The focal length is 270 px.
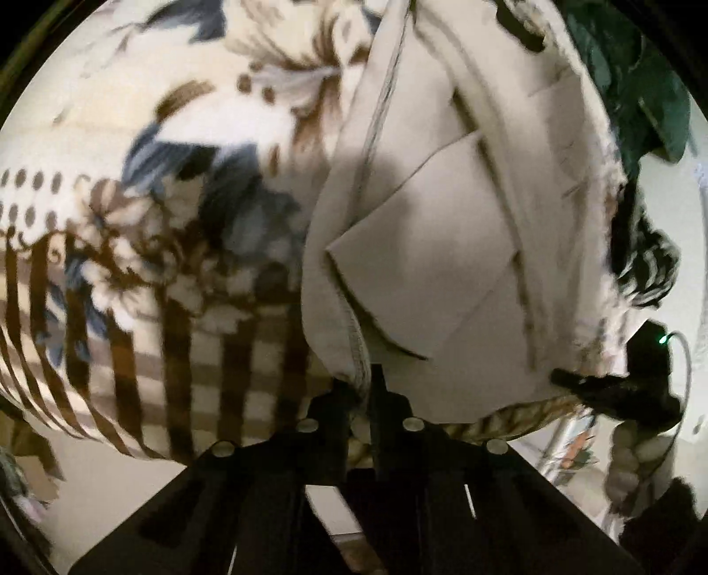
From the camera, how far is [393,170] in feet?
0.48

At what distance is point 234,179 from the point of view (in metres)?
0.12

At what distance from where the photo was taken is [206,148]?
0.341ft

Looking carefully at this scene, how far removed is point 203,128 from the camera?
100mm

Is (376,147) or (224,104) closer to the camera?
(224,104)

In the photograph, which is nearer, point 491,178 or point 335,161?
point 335,161

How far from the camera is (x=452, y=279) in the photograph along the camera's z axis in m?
0.17

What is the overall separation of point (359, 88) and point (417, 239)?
102mm

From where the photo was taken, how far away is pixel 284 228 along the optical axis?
0.14 metres

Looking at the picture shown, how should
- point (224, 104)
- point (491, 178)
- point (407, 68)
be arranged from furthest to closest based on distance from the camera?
point (491, 178)
point (407, 68)
point (224, 104)

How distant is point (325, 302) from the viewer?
143 mm

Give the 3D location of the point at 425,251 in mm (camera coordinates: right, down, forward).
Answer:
(43, -28, 160)

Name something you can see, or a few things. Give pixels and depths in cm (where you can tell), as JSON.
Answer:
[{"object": "dark green cloth", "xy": [640, 88]}, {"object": "beige garment", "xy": [447, 247], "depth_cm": 16.4}, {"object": "black-and-white cloth", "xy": [640, 266]}, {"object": "blanket", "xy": [155, 266]}]

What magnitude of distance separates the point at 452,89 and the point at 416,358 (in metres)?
0.20

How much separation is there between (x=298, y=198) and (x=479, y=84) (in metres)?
0.17

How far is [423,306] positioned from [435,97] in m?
0.15

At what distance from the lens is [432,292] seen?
169 millimetres

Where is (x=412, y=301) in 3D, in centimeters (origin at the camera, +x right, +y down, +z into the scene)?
(3.5, 0.2, 16.7)
